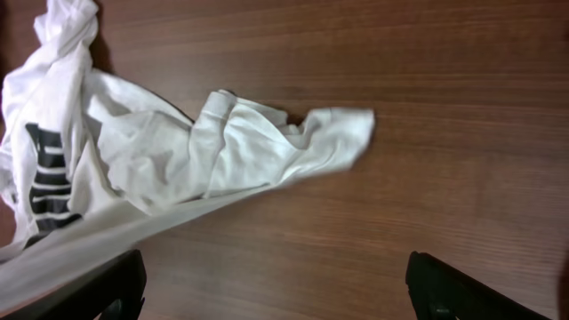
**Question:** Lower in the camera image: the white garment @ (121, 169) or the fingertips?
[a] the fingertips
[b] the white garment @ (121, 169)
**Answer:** a

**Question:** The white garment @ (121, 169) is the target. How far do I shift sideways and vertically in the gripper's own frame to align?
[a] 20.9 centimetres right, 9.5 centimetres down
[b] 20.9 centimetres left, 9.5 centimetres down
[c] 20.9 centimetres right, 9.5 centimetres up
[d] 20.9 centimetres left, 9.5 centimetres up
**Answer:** b

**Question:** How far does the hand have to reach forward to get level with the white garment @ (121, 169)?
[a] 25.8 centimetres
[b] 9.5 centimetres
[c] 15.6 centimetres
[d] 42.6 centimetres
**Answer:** a

